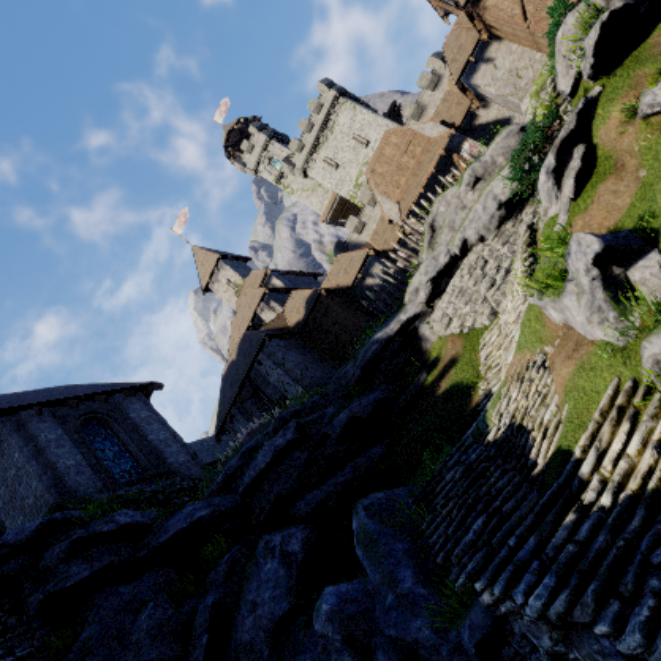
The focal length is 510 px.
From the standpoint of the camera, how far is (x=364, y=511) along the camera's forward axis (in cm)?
1363

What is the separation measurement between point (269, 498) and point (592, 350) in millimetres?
12489

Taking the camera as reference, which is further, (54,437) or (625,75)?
(54,437)

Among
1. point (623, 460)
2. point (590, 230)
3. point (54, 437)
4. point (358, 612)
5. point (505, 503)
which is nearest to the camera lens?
point (623, 460)

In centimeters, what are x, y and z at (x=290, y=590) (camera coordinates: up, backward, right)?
(-701, -1501, -100)

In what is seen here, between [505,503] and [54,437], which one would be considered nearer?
[505,503]

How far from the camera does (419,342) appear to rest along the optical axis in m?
21.0

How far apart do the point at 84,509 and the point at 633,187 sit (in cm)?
1874

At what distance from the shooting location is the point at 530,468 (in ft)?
32.5

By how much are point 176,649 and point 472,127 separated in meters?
29.5

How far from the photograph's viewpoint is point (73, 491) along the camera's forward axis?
19401mm

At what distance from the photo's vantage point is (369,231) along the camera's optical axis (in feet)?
159

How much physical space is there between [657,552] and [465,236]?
15.3 metres

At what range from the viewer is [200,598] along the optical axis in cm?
1630

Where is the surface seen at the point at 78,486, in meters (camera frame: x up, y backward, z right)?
(-5.31, -19.62, -8.74)

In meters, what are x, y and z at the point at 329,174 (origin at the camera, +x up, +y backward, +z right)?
(18.24, -57.25, 0.05)

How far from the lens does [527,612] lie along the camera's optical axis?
6524mm

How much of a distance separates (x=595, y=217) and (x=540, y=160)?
3359 mm

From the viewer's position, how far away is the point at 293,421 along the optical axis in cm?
1889

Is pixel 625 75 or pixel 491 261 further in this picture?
pixel 491 261

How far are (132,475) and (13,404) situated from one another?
540 cm

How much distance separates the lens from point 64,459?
801 inches

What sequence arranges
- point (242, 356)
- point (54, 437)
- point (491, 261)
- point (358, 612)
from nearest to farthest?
point (358, 612), point (491, 261), point (54, 437), point (242, 356)
